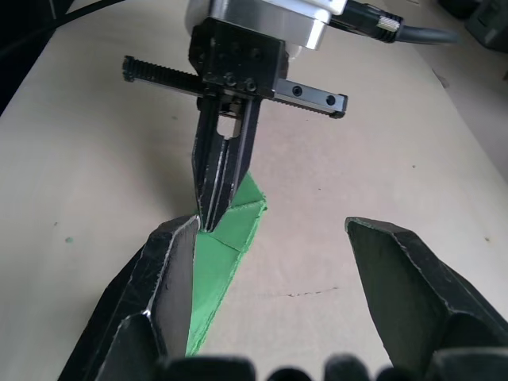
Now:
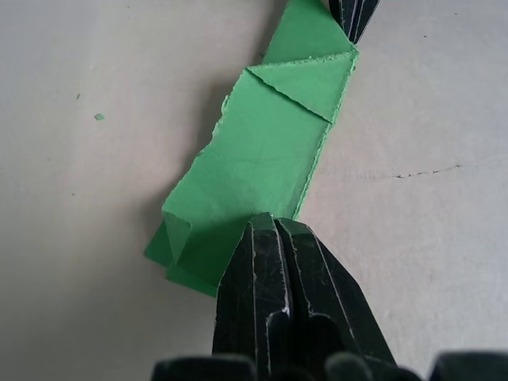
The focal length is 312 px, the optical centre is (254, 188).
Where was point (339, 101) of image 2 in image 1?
[250, 236]
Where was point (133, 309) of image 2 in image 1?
out of view
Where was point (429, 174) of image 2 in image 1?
[313, 294]
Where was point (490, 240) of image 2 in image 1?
[354, 348]
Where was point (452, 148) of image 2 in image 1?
[331, 275]
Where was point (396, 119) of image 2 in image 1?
[292, 250]
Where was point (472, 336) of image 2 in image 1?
out of view
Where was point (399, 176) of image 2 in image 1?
[290, 295]
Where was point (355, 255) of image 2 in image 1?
[251, 358]
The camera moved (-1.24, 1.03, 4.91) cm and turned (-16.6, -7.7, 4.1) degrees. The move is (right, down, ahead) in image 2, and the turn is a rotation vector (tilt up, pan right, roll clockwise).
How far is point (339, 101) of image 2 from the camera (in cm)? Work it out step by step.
Same point in image 1: (250, 236)
Lens distortion: small
Without the rotation = (250, 236) rotated by (16.6, 7.7, -4.1) degrees = (293, 144)
Shift in x = 293 − 339 = -46 px
Pixels from centre = 293 − 254 = 39 px
Depth = (focal length × move right − pixels from centre × move ahead) ÷ shift = (312 × (-1.24) − 39 × 4.91) ÷ (-46) = (-386.88 − 191.49) ÷ (-46) = -578.37 ÷ (-46) = 12.6 cm
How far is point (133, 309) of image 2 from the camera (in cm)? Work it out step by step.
Same point in image 1: out of view, so can't triangulate
Estimated depth ≈ 9.4 cm
